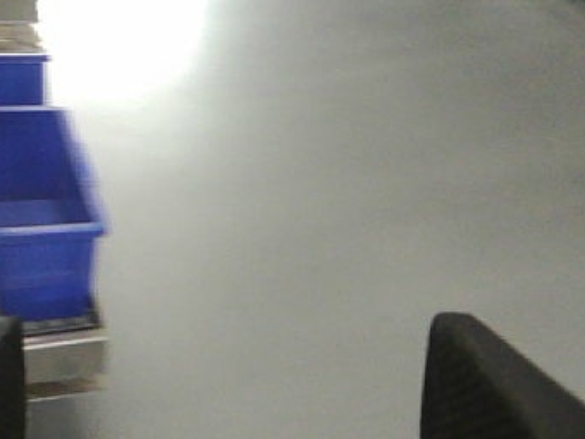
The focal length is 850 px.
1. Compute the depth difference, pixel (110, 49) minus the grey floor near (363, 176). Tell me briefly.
Relative to the camera, pixel (110, 49) is deeper than the grey floor near (363, 176) by 48 cm.
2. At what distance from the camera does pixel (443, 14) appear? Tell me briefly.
Pixel (443, 14) appears at a camera distance of 261 cm.
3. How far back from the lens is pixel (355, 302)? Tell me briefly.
The distance from the camera to pixel (355, 302) is 161 cm.
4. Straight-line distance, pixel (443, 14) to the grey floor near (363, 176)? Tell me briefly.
Pixel (443, 14) and the grey floor near (363, 176) sit about 92 cm from each other.
